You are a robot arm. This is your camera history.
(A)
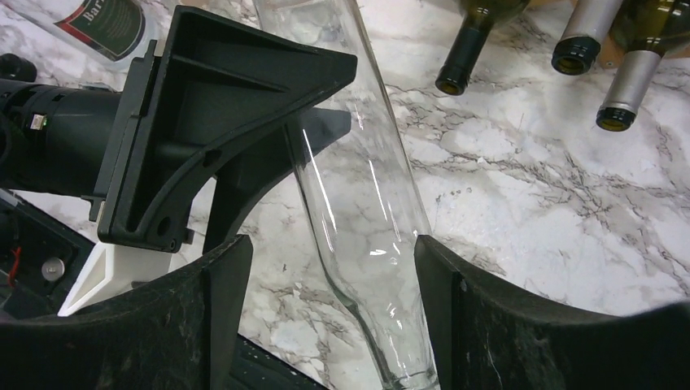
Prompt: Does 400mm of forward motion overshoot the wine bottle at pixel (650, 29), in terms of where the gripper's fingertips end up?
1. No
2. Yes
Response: 2

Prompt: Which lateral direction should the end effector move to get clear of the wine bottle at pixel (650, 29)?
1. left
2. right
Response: 1

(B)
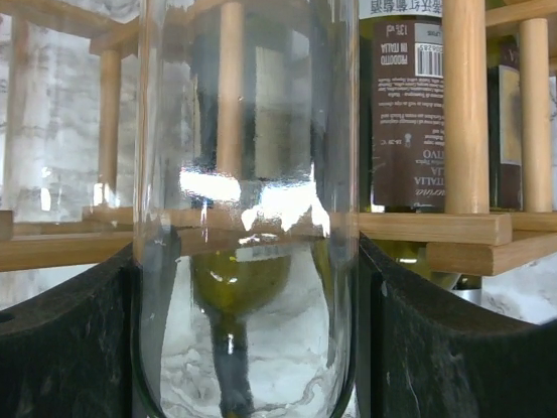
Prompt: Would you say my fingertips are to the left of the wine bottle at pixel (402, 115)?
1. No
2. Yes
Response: 2

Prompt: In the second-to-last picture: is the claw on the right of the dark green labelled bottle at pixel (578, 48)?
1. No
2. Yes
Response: 1

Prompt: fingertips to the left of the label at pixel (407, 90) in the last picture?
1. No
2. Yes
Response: 2

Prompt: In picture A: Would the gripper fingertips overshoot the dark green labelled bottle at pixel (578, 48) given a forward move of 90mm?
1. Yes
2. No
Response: 2

